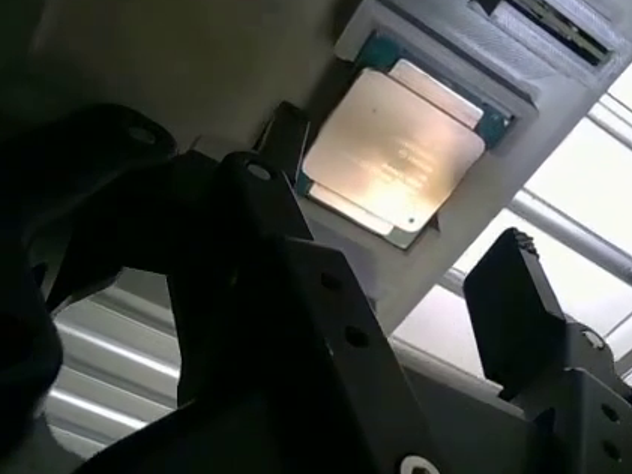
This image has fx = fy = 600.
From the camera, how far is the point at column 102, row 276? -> 3.8 inches
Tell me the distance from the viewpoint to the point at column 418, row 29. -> 5.9 inches
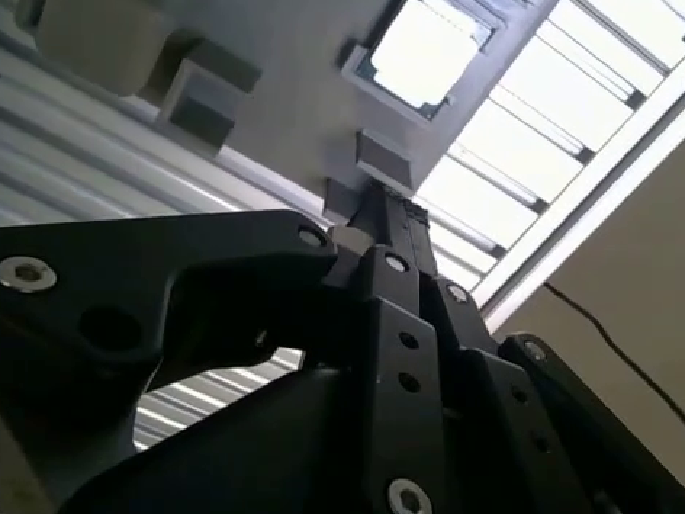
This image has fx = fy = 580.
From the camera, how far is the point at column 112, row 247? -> 3.4 inches
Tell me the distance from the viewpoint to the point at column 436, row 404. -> 3.2 inches
